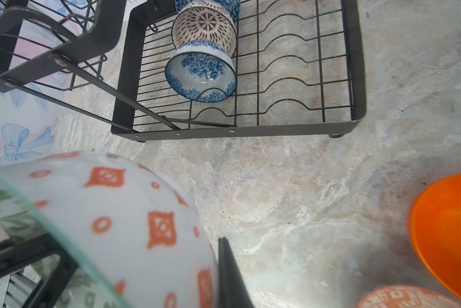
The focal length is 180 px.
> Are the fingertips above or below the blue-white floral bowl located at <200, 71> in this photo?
The fingertips appear below the blue-white floral bowl located at <200, 71> in the photo.
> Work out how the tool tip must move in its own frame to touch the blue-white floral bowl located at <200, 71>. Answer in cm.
It's 0.9 centimeters to the left, 4.9 centimeters up and 29.9 centimeters forward in the gripper's frame.
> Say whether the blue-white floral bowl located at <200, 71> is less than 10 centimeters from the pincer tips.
no
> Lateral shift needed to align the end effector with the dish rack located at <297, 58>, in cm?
Should be 14.8 centimeters to the right.
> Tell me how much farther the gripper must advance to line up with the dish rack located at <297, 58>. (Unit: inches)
Around 9.9 inches to go.
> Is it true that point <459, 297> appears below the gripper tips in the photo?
Yes.
